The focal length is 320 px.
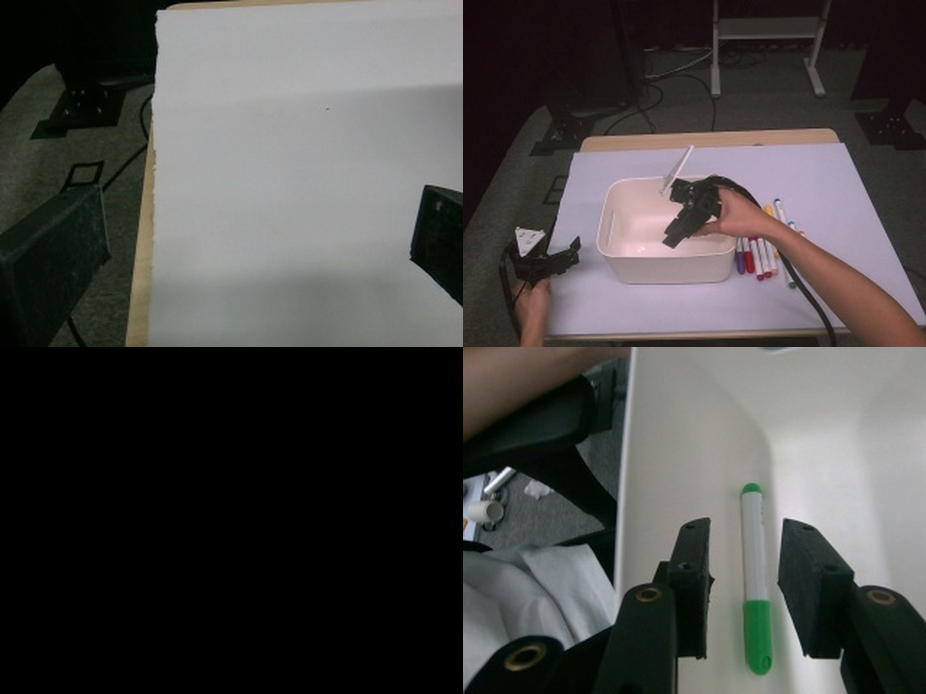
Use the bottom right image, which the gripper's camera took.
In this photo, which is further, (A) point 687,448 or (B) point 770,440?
(B) point 770,440

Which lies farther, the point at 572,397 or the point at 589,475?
the point at 589,475

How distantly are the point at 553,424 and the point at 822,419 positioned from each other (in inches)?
9.91

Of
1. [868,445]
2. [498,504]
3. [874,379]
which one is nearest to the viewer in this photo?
[874,379]

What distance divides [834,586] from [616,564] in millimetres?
68

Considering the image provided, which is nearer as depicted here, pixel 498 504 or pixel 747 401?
pixel 747 401

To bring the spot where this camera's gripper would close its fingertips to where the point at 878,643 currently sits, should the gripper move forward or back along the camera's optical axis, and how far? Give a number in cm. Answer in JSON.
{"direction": "back", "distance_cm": 5.7}

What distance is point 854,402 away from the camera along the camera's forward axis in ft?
0.698

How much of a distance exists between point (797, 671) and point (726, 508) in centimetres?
11.7

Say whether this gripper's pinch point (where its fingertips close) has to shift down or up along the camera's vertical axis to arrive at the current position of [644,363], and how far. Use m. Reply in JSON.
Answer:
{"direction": "up", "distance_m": 0.077}

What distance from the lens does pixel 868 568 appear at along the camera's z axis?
7.88 inches

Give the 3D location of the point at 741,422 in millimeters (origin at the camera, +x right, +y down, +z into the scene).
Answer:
(34, -71, 226)

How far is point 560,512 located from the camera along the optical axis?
1.227m

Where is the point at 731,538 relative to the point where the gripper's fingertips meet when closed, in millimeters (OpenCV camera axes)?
(9, 4, 101)

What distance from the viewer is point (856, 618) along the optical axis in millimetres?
65

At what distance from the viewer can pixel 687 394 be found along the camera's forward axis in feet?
0.571

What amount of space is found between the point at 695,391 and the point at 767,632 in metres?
0.156

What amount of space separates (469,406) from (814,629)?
0.364 meters

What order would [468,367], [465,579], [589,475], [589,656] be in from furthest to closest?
[589,475] > [465,579] > [468,367] > [589,656]

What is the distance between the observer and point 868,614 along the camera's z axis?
0.060 metres

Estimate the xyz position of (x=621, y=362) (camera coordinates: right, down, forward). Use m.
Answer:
(-0.313, -0.684, 1.373)

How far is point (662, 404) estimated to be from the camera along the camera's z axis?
5.84 inches

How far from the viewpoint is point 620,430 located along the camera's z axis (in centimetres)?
125.5

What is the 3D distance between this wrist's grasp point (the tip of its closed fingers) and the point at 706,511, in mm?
71

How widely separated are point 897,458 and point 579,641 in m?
0.337

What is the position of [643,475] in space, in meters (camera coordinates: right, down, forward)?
(-0.020, -0.018, 0.126)

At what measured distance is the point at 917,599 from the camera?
184 millimetres
